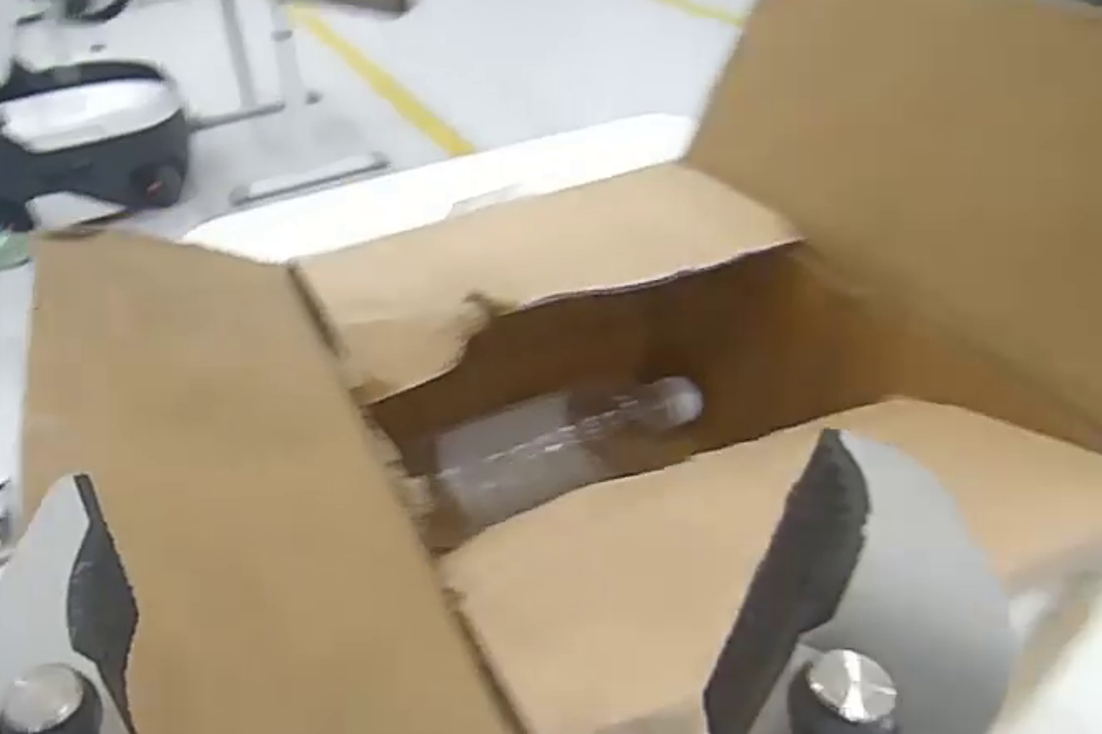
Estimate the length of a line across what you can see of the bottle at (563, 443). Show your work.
True size ~ 17.5 cm
Edge pixels: (431, 495), (698, 391)
Size in pixels = sqrt((698 - 431)**2 + (495 - 391)**2) = 287 px
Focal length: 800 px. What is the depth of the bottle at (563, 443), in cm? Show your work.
Distance from the camera = focal length * true size / size in pixels = 800 * 17.5 / 287 = 48.8 cm
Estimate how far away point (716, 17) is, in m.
3.055
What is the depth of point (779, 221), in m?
0.393
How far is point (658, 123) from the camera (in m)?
0.911
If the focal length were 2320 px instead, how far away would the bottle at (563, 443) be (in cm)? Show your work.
Distance from the camera = focal length * true size / size in pixels = 2320 * 17.5 / 287 = 141.5 cm
